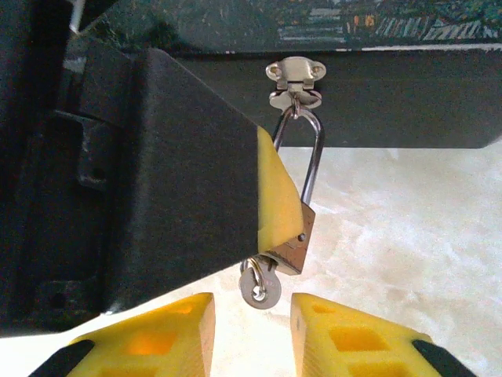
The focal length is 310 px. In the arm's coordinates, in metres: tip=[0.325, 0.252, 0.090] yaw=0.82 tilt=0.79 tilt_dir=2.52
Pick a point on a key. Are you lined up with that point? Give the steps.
Key: at (260, 287)
Going straight down, the gripper lands at: (256, 307)
Gap right in the picture ≈ 0.002 m
Gap up in the picture ≈ 0.006 m
Picture right, in the arm's axes = (cos(yaw), sin(yaw)) = (cos(0.82), sin(0.82)) = (0.682, 0.731)
Picture up, in the arm's axes = (-sin(yaw), cos(yaw)) = (-0.731, 0.682)
Move = gap right * picture right + gap up * picture up = 0.002 * (0.682, 0.731) + 0.006 * (-0.731, 0.682) = (-0.003, 0.006) m
Goal = tip + move = (0.325, 0.252) + (-0.003, 0.006) = (0.322, 0.258) m
Distance to move = sqrt((-0.003)^2 + 0.006^2) = 0.007 m
Lined up (within 0.02 m)? 0.007 < 0.02, so yes
